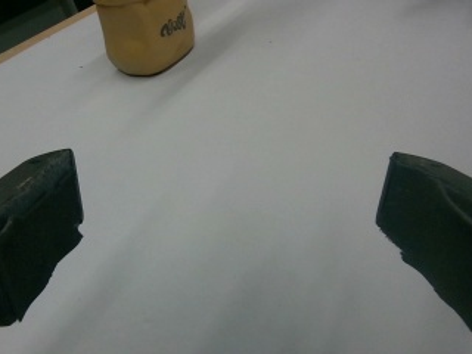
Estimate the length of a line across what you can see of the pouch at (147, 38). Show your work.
Actual span: about 7.9 cm
Opposite edges: (105, 38), (193, 38)
Span in pixels = 193 - 105 = 88 px
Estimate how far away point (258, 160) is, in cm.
19.0
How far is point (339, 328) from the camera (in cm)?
12.0
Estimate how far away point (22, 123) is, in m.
0.269
